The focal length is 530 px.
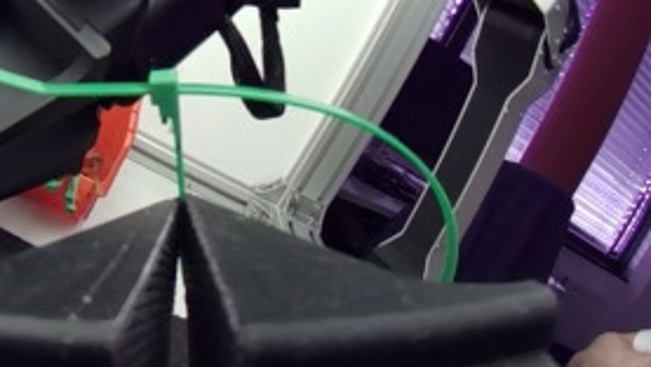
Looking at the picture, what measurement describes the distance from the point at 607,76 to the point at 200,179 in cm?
211.1

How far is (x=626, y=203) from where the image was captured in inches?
131.25

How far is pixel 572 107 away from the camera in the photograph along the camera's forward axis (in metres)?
2.287

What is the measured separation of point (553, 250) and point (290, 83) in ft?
2.650

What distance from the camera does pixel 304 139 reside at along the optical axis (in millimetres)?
881

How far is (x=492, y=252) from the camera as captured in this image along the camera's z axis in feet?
3.818

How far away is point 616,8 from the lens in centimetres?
220.9

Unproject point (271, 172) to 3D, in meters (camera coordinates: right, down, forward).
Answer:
(-0.090, -0.018, 0.888)

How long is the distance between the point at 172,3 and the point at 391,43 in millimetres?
669

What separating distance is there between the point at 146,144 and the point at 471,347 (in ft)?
2.587

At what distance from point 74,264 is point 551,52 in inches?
15.92

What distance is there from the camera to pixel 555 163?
7.608 ft

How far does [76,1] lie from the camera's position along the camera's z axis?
0.146 meters

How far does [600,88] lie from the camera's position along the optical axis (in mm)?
2231

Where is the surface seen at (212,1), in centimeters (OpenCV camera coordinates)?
(-4.5, -7.4, 20.3)

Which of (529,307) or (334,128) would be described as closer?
(529,307)

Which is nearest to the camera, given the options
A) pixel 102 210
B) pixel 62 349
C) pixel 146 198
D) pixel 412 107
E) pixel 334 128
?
pixel 62 349

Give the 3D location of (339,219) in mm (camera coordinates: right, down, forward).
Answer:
(38, 94, 1372)

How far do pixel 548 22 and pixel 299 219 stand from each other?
0.549 meters

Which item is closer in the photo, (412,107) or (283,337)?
(283,337)

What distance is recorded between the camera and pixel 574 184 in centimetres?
234.8

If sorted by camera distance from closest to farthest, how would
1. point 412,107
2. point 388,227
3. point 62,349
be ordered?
1. point 62,349
2. point 388,227
3. point 412,107

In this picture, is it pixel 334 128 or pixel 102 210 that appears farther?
pixel 334 128
